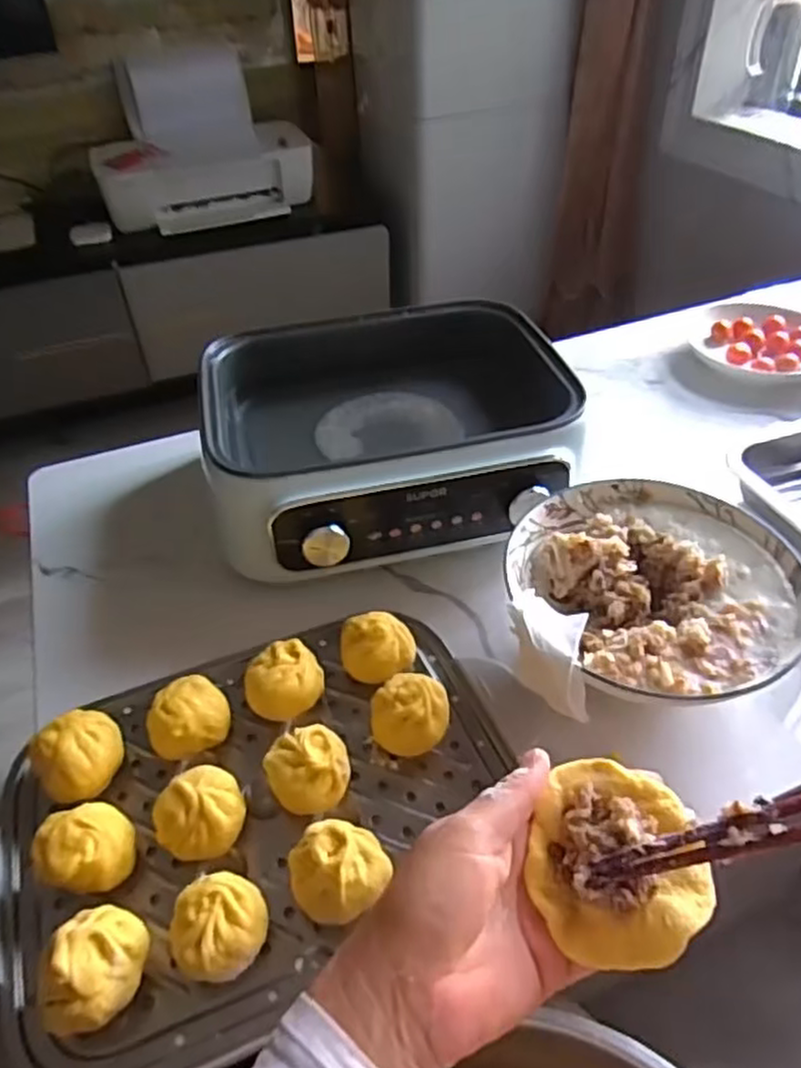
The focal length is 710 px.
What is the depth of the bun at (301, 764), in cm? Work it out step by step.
Opposite edges: (309, 724), (309, 817)
Physical span ≈ 5.8 cm
Span in the image = 817 - 724 = 93 px
Distance = focal length × physical span / span in the image = 710 × 5.8 / 93 = 44.3 cm
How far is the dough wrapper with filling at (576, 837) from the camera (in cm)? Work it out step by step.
Opposite edges: (609, 758), (609, 971)
Physical span ≈ 9.3 cm
Span in the image = 971 - 758 = 213 px
Distance = focal length × physical span / span in the image = 710 × 9.3 / 213 = 31.0 cm
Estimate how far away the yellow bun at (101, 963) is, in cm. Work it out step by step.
Opposite edges: (94, 907), (94, 1031)
Physical span ≈ 6.5 cm
Span in the image = 1031 - 907 = 124 px
Distance = focal length × physical span / span in the image = 710 × 6.5 / 124 = 37.2 cm
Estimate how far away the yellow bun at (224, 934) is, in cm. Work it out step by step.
Opposite edges: (218, 872), (218, 984)
Physical span ≈ 6.1 cm
Span in the image = 984 - 872 = 112 px
Distance = focal length × physical span / span in the image = 710 × 6.1 / 112 = 38.7 cm
